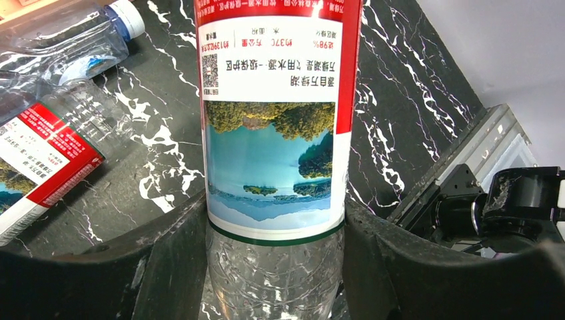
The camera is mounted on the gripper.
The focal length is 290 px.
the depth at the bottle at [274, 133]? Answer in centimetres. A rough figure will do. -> 9 cm.
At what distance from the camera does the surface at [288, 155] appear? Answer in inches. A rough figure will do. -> 4 in.
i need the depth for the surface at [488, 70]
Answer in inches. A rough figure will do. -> 21 in.
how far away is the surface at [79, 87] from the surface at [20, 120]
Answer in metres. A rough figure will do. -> 0.05 m.
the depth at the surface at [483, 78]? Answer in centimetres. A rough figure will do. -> 54 cm.
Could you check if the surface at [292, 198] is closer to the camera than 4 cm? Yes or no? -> No.
